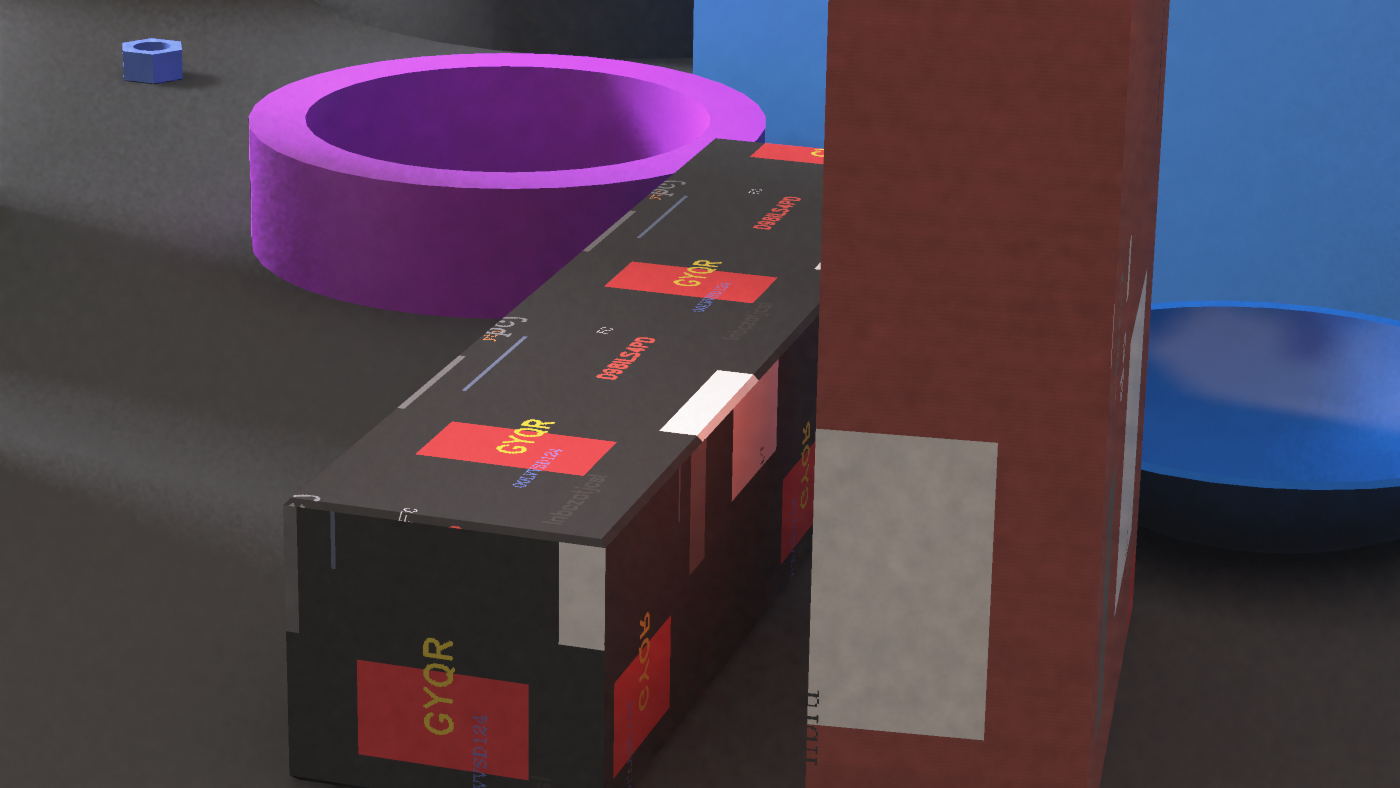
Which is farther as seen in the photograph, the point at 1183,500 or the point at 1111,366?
the point at 1183,500

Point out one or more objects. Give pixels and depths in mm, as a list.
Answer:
- bowl (1271, 426): 578 mm

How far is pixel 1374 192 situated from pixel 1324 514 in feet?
0.36

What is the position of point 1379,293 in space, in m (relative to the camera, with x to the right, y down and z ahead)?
(0.116, -0.017, 0.612)

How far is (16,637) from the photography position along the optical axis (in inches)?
19.73

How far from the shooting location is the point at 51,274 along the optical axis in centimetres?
65.7

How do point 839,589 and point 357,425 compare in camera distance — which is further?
point 357,425

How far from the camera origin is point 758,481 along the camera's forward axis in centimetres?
50.0

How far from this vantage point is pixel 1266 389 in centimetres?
58.4

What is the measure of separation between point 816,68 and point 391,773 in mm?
274

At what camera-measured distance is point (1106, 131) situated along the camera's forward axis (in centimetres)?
40.2

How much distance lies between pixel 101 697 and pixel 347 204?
0.17 meters

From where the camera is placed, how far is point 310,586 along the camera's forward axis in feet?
1.47

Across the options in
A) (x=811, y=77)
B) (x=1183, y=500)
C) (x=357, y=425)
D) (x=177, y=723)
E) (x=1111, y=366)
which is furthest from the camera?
(x=811, y=77)

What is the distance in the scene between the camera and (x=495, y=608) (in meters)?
0.44

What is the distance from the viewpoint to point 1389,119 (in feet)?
1.98

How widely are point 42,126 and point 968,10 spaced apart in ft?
1.28

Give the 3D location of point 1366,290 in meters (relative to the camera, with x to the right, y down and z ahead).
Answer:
(0.114, -0.018, 0.614)
